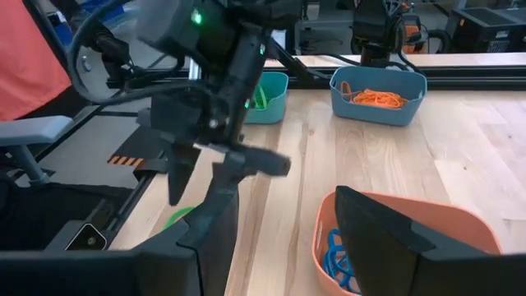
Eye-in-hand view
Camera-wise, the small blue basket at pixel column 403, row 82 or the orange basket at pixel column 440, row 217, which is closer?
The orange basket sits closer.
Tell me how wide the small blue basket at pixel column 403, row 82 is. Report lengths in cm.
I'd say 14.6 cm.
